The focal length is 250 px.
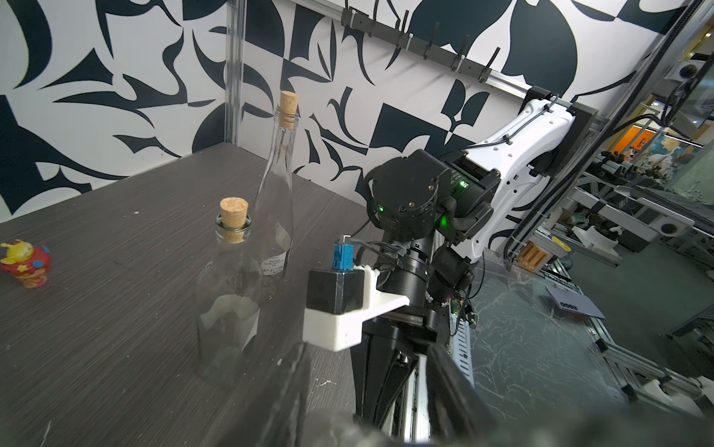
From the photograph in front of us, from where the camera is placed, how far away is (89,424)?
11.03 inches

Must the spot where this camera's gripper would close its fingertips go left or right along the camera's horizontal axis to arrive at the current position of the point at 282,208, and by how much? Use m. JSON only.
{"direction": "left", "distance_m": 0.120}

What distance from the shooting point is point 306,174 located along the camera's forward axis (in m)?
0.91

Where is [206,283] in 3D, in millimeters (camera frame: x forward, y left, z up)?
(248, 157, -64)

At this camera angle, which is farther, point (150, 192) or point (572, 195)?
point (572, 195)

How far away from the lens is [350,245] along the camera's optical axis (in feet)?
0.59

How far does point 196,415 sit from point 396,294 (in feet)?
1.01

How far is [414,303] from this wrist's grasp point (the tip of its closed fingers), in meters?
0.15

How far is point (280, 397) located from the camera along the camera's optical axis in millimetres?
64

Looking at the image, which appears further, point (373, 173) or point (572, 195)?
point (572, 195)

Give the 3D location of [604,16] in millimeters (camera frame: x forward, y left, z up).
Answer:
(534, -517, 397)

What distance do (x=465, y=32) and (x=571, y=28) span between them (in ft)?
0.74

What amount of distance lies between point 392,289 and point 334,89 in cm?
67.2

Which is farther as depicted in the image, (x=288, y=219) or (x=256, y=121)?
(x=256, y=121)

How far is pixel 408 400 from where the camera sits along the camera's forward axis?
411mm

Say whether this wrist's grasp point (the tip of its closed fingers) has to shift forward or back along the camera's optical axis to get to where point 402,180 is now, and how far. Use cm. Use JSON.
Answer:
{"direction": "forward", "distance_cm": 11.4}

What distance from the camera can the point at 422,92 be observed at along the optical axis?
0.69 metres

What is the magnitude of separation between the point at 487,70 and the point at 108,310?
2.807ft

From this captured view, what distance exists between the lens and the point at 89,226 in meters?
0.46

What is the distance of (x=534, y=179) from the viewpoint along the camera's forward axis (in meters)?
0.44

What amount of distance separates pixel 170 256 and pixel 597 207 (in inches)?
39.67

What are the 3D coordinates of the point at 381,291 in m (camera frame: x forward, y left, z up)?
(0.233, -0.017, -0.067)

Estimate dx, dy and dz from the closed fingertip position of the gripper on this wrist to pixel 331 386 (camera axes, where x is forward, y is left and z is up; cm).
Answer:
(29.2, 5.1, -20.0)

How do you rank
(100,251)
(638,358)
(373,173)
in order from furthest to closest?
1. (638,358)
2. (100,251)
3. (373,173)

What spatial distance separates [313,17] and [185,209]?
1.860 feet

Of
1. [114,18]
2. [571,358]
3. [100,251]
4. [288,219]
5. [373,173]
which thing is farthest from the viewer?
[571,358]

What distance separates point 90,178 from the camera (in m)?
0.53
